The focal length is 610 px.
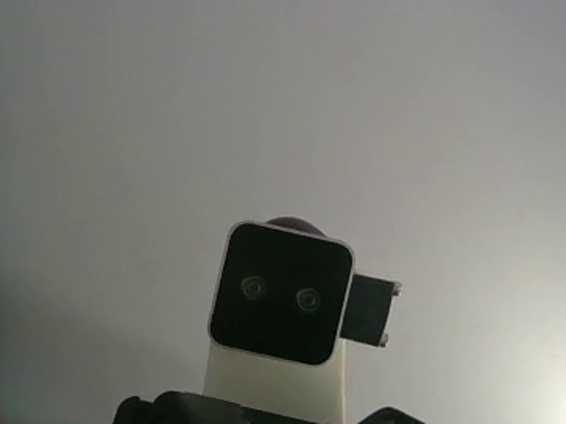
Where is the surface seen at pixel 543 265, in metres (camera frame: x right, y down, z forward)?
(0.334, 0.069, 0.762)

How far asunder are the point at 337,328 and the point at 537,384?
26.31 inches

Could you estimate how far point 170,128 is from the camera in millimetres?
754

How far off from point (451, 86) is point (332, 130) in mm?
160

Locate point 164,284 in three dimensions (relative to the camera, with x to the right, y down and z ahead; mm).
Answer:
(-143, 89, 749)

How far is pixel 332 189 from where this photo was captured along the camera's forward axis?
758 mm

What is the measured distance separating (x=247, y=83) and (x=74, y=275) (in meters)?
0.311

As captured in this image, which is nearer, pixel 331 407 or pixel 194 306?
pixel 331 407

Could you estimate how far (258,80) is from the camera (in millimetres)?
759

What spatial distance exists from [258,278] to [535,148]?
2.173 ft

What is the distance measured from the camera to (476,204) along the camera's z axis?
76.2cm

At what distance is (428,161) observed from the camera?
76.1cm

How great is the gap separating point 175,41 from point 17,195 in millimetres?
263

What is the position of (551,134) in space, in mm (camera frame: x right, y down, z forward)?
(343, -99, 766)

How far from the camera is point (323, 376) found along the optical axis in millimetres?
198

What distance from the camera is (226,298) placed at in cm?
20.0

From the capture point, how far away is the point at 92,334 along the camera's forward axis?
2.437 feet

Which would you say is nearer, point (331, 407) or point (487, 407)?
point (331, 407)

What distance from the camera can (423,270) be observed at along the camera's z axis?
2.488 ft

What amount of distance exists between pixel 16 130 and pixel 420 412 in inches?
23.71

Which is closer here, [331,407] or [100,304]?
[331,407]
